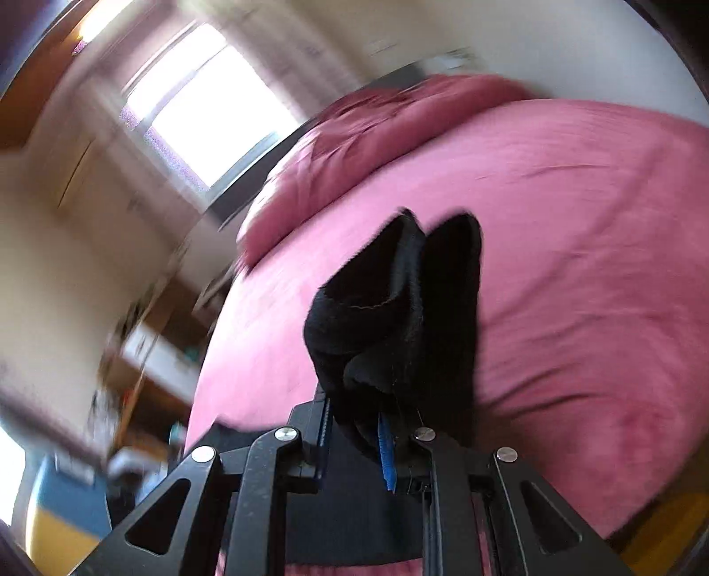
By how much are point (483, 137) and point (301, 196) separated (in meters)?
0.787

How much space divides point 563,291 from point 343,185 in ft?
3.317

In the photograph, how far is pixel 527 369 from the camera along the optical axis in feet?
0.812

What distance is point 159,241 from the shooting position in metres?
1.834

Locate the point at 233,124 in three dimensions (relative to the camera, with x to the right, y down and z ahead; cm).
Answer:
(-88.6, -140.9, 159.9)

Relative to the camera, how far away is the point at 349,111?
4.481 ft

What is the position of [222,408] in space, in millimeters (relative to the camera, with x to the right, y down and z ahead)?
(-301, 236, 567)

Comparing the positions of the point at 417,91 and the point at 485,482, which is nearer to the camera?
the point at 485,482

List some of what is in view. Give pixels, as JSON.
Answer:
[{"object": "bunched black hem", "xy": [390, 310]}, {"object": "bright window", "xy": [208, 102]}]

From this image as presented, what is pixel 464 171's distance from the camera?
63.0cm

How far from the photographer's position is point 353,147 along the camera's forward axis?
3.450 feet

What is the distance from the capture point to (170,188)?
1582 mm

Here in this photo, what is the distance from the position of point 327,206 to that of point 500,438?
1.132m

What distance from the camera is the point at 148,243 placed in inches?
71.80

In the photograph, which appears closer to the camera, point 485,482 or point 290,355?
point 485,482

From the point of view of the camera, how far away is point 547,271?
0.987ft

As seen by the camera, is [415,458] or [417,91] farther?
[417,91]

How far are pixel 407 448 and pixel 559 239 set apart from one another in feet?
1.349
